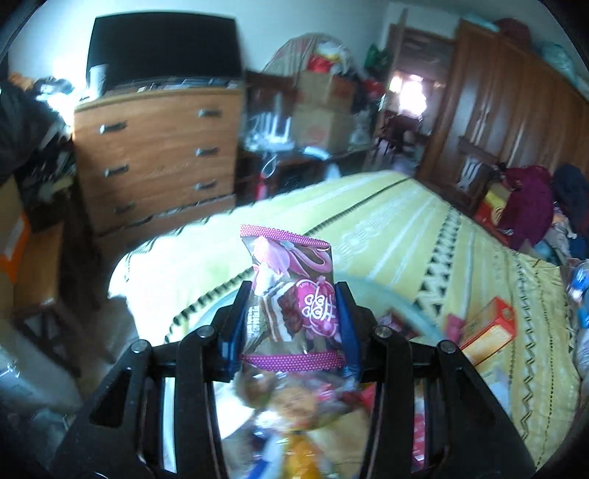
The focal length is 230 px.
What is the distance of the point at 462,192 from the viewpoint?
1.527 m

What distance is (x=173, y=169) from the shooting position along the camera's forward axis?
86.6 centimetres

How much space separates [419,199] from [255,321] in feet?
3.552

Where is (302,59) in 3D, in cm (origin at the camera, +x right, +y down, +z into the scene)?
(8.7, -133.3, 134.5)

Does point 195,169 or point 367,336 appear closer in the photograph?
point 367,336

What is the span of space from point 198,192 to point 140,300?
0.817 m

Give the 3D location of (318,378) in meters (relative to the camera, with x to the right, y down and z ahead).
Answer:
(0.027, 0.139, 0.186)

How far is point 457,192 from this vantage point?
1.571m

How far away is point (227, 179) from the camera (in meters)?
1.126

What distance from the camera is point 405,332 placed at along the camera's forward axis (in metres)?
0.252

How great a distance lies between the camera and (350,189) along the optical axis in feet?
2.643

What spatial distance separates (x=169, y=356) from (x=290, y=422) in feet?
0.527

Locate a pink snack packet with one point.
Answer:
(294,295)

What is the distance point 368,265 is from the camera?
19.97 inches

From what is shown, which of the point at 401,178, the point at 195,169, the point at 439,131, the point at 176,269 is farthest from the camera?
the point at 439,131

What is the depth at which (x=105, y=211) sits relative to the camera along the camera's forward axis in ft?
2.302

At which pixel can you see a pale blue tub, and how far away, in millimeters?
[401,300], 283 millimeters

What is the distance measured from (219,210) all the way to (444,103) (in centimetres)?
208.5

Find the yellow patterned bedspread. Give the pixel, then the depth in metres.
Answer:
(405,221), 0.731 metres

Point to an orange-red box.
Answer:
(489, 331)

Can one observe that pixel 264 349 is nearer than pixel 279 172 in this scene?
Yes
